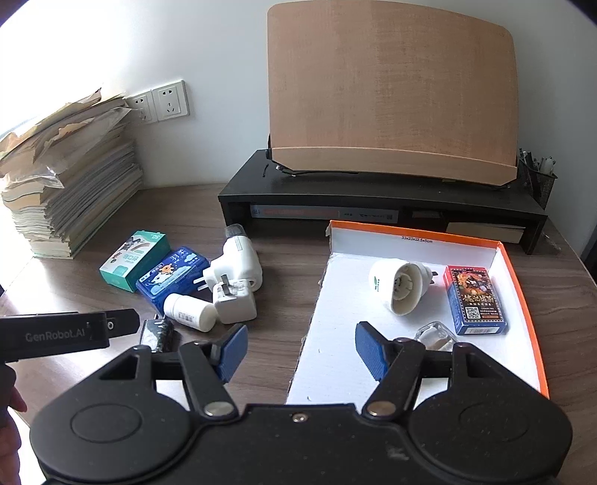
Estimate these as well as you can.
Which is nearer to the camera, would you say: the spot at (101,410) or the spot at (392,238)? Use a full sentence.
Of the two, the spot at (101,410) and the spot at (392,238), the one nearest the camera is the spot at (101,410).

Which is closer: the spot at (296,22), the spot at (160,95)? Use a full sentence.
Depth-wise, of the spot at (296,22) and the spot at (160,95), the nearer is the spot at (296,22).

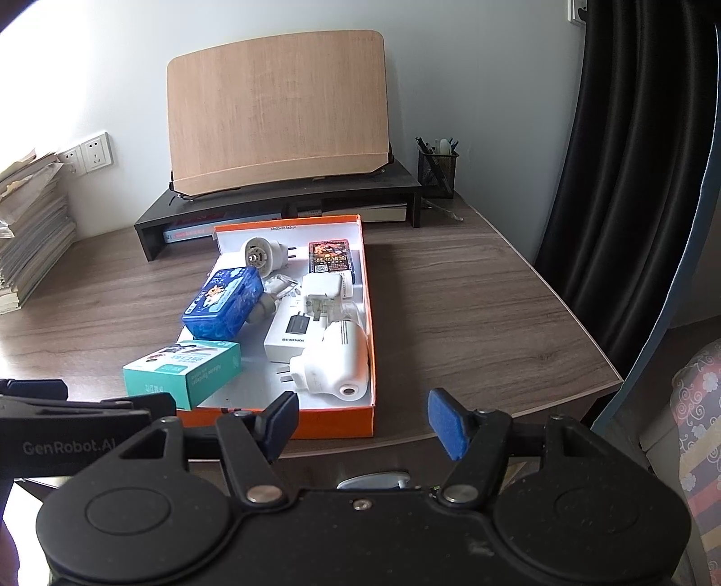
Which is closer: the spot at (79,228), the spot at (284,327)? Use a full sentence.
Depth-wise, of the spot at (79,228) and the spot at (284,327), the nearer is the spot at (284,327).

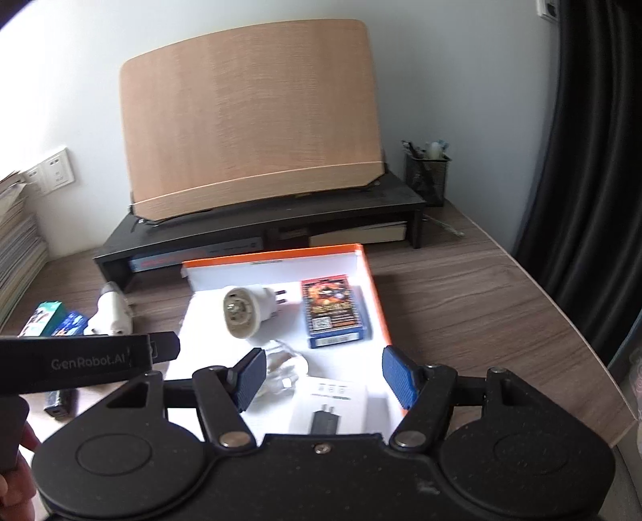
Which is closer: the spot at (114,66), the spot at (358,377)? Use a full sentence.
Depth-wise, of the spot at (114,66) and the spot at (358,377), the nearer is the spot at (358,377).

